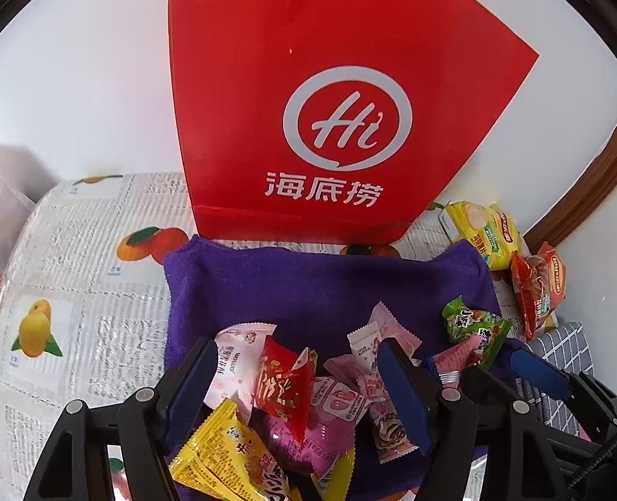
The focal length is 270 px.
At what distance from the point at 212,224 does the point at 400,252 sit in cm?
22.0

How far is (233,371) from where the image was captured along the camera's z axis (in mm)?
158

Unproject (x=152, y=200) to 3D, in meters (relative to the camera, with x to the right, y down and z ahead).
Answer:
(-0.187, -0.064, 0.278)

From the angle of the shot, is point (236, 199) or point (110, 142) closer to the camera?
point (236, 199)

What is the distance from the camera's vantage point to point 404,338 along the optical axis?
0.671 ft

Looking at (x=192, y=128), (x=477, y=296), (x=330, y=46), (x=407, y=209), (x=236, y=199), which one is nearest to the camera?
(x=330, y=46)

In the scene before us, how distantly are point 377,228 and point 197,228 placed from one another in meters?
0.18

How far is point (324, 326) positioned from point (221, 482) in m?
0.16

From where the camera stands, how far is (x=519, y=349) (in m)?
0.21

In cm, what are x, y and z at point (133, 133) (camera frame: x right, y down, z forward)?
(-21.1, -15.0, 25.0)

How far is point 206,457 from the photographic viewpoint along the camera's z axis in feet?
0.36

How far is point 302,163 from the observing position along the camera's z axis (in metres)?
0.18

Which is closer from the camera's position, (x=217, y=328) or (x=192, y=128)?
(x=192, y=128)

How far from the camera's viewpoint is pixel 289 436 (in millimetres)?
136

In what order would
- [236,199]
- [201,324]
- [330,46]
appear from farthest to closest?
[236,199], [201,324], [330,46]

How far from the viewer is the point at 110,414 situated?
54 millimetres

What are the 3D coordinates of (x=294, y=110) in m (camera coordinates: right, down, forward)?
(-0.008, -0.085, 0.144)

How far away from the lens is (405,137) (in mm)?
163

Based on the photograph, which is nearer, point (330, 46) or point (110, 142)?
point (330, 46)

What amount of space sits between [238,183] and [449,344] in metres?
0.26

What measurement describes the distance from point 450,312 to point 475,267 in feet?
0.23

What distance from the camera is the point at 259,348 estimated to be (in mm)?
175

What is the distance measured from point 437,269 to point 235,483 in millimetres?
267
